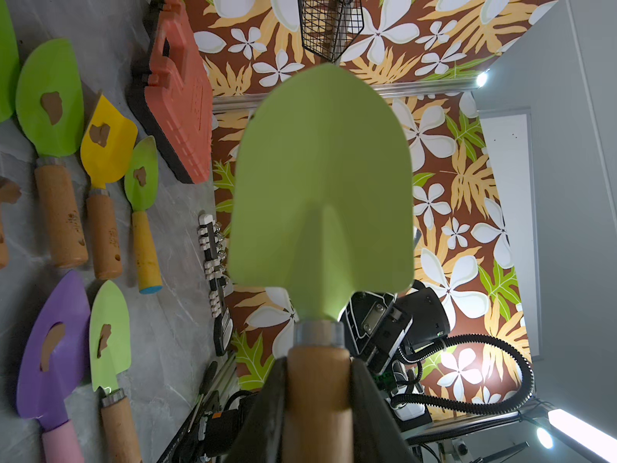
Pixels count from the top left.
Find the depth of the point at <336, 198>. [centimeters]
About 10.4cm

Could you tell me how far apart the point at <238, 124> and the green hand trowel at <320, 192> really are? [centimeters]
About 86.2cm

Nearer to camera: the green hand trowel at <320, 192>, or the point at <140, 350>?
The green hand trowel at <320, 192>

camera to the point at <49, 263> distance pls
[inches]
About 9.0in

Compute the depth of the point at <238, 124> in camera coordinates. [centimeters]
About 86.9cm

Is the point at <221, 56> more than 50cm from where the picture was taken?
Yes

